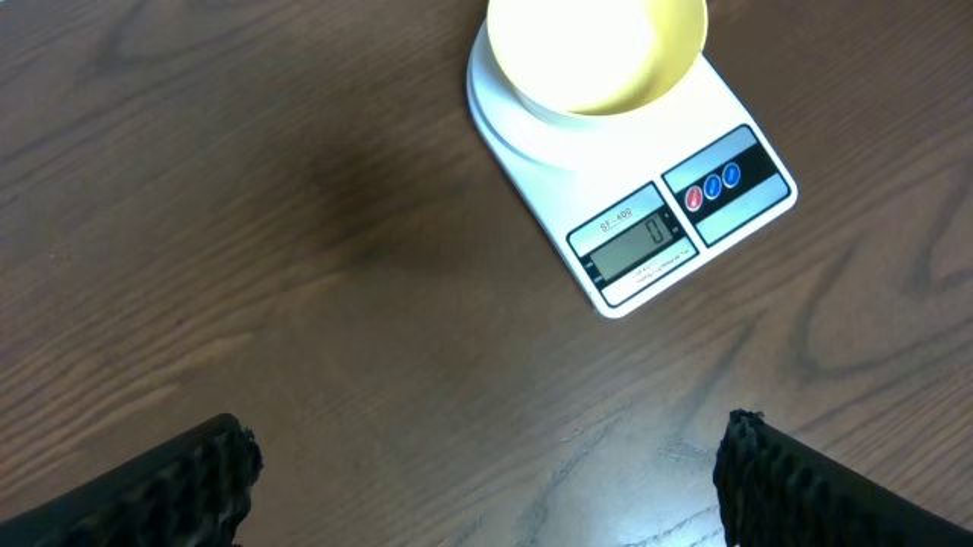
Tell me how the hand must move, in its own frame, to be at the pale yellow bowl at pixel (596, 55).
[1] left by 0.066 m, up by 0.059 m, forward by 0.264 m [2] left by 0.066 m, down by 0.059 m, forward by 0.264 m [3] right by 0.066 m, up by 0.059 m, forward by 0.264 m [4] right by 0.066 m, down by 0.059 m, forward by 0.264 m

[3] right by 0.066 m, up by 0.059 m, forward by 0.264 m

Does the white scale at pixel (649, 192) lie left or right of the jaws?
[1] right [2] left

[1] right

how far in front of the tool tip is the white scale at pixel (649, 192), along the approach
[1] 0.390 m [2] 0.233 m

[2] 0.233 m

Does the end effector need a leftward or rightward shift to align with the display at pixel (646, 236)?
[1] left [2] right

[2] right

would 0.3 m of forward travel leave the gripper short of the display at pixel (646, 236)
[1] No [2] Yes

[1] No

